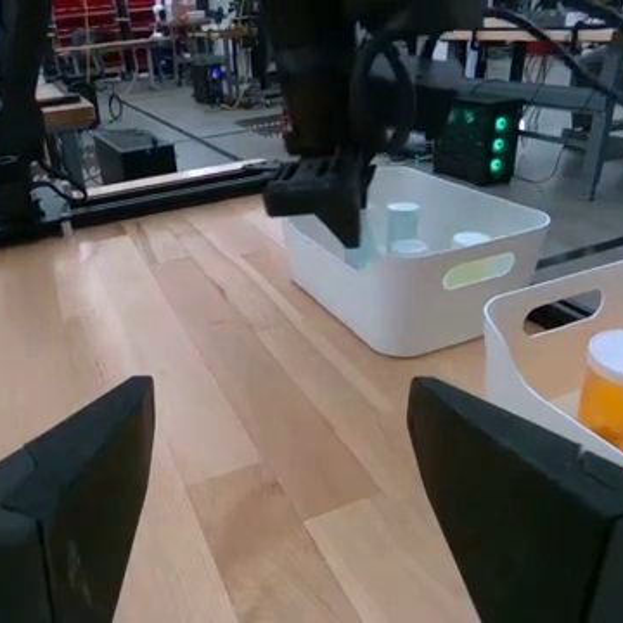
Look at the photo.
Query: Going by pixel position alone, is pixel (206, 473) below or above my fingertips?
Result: Below
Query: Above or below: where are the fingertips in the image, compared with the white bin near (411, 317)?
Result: Below
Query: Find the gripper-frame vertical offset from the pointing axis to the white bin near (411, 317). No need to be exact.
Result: Down: 0.08 m
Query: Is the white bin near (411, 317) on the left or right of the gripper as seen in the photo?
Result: Right
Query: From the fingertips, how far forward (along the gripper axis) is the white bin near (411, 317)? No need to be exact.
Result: 0.26 m
